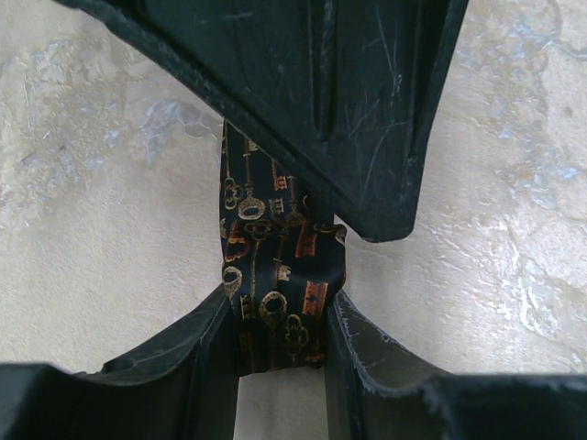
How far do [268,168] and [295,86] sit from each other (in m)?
0.08

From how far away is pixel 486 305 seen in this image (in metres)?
0.14

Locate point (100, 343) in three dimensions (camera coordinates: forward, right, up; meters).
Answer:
(0.162, -0.078, -0.050)

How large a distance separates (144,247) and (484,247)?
0.14m

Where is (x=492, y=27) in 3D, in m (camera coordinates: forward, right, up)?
(0.173, 0.089, 0.086)

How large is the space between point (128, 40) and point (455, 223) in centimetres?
13.0

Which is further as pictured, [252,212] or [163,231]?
[163,231]

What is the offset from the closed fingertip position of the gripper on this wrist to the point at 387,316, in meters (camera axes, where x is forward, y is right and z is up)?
(0.001, 0.039, -0.012)

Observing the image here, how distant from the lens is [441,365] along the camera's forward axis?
0.466ft

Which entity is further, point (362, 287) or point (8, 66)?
point (8, 66)

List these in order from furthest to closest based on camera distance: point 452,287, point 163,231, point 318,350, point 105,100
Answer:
point 105,100 → point 163,231 → point 452,287 → point 318,350

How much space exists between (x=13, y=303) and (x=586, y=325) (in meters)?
0.23

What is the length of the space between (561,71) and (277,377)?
17.2cm

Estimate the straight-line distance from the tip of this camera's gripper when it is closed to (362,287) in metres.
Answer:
0.03

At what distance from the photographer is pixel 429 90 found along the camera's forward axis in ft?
0.27

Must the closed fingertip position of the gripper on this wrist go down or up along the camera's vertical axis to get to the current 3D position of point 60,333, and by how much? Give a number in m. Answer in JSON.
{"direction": "down", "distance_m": 0.022}

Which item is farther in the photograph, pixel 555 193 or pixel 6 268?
pixel 6 268

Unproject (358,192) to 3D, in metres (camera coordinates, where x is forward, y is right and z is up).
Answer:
(0.095, 0.016, 0.007)

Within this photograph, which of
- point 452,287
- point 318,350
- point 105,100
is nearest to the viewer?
point 318,350

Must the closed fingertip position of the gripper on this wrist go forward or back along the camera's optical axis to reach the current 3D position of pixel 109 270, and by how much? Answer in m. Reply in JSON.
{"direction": "forward", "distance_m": 0.021}

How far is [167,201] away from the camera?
0.17 m

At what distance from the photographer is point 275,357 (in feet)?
0.40

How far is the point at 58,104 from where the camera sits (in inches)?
7.65

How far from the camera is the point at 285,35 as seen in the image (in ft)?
0.25

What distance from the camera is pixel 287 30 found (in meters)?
0.07

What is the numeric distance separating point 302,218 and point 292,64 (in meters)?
0.07

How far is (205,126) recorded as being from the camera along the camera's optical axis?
0.18 metres
